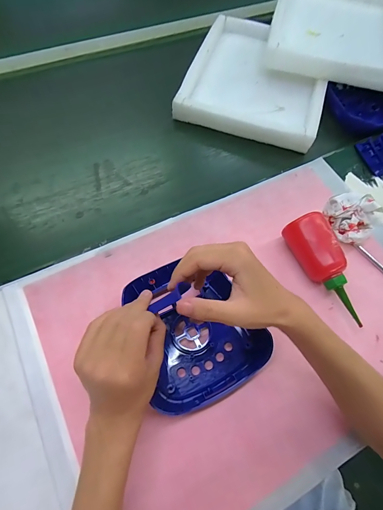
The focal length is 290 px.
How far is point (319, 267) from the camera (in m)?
0.398
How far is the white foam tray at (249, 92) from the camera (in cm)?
63.7
